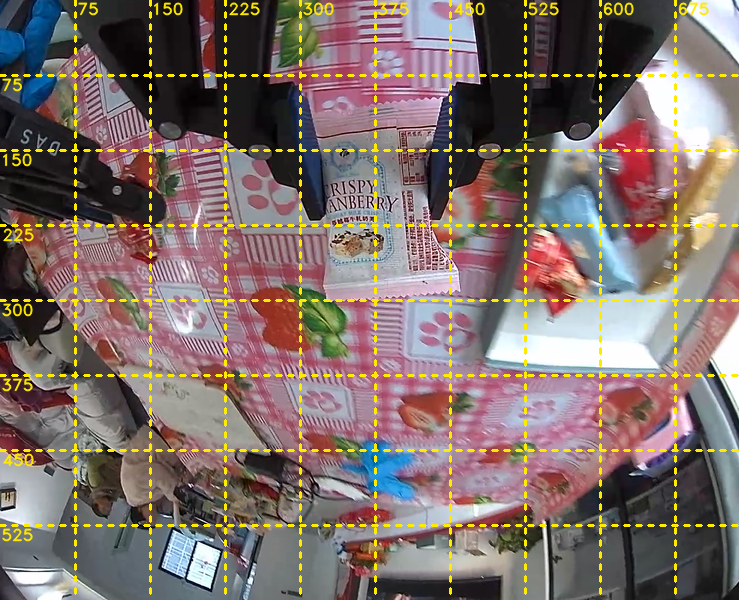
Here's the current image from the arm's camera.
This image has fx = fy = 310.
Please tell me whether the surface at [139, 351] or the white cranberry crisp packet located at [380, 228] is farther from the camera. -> The surface at [139, 351] sits farther back.
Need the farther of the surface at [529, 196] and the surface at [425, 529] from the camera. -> The farther one is the surface at [425, 529].
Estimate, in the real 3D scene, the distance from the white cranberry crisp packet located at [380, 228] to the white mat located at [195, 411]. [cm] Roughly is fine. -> The distance is about 45cm.
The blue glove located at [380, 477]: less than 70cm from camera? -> Yep
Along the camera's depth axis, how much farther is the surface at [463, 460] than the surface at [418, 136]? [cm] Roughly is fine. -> By about 30cm.
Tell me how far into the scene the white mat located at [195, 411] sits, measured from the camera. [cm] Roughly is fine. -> 41cm, roughly.
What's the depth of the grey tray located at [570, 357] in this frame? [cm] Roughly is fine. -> Close to 22cm.
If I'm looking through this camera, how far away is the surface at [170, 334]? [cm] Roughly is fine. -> The depth is 31cm.
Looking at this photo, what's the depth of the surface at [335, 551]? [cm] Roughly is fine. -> I'd say 306cm.
